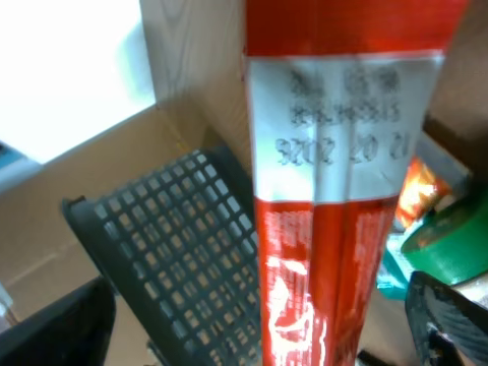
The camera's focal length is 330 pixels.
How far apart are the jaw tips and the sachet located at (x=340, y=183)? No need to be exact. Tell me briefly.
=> Looks like 5 centimeters.
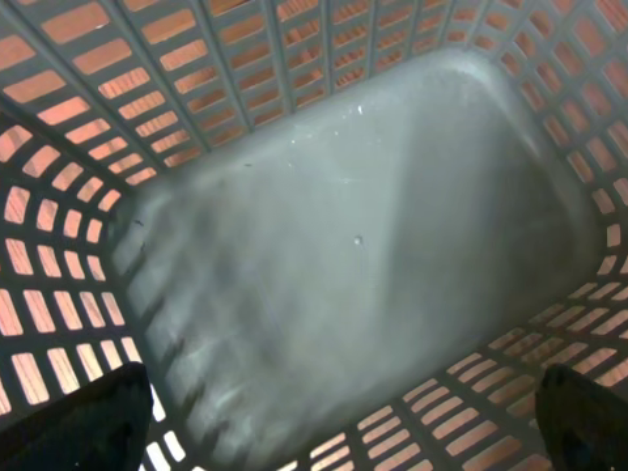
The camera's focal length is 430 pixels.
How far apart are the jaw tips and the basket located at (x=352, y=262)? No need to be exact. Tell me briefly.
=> Looks like 24 centimeters.
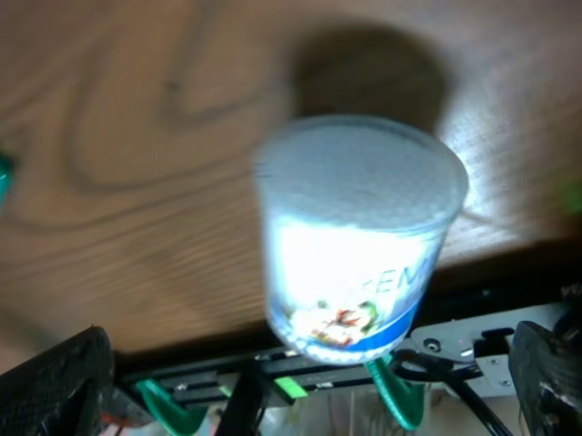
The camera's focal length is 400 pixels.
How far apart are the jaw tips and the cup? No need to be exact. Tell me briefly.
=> Looks like 5 centimeters.
